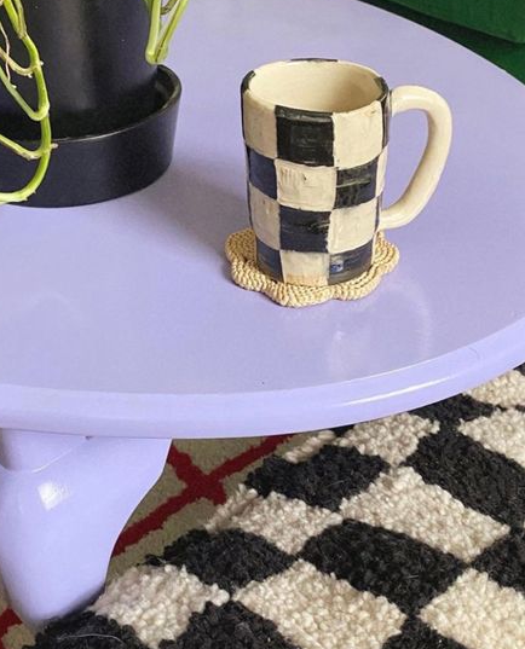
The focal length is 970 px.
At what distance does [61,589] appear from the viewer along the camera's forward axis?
28.6 inches

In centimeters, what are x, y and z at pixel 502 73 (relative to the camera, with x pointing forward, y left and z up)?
(84, -21, 22)

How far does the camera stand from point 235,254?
0.60 meters

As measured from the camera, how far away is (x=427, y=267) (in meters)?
0.60

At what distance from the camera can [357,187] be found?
535 mm

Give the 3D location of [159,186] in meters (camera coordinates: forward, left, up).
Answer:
(0.69, 0.07, 0.10)

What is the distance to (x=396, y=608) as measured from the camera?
0.70 meters

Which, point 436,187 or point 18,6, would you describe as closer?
point 18,6

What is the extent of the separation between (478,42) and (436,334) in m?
1.03

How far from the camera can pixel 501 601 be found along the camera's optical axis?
2.33 feet

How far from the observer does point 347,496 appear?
81 cm

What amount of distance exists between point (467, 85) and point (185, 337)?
40cm

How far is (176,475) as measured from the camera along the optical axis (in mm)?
1087

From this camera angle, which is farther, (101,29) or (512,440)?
(512,440)

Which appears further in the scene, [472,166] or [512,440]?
[512,440]

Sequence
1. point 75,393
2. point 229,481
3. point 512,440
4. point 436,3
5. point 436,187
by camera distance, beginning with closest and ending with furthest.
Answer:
point 75,393, point 436,187, point 512,440, point 229,481, point 436,3

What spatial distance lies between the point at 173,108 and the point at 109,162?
0.07m

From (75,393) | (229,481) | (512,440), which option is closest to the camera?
(75,393)

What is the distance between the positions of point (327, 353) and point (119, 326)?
0.39 ft

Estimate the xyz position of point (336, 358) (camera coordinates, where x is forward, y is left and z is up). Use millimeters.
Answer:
(534, -41, -18)

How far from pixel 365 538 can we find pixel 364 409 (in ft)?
0.87

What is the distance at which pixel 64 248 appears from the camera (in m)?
0.62

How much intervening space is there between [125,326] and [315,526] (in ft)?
0.97
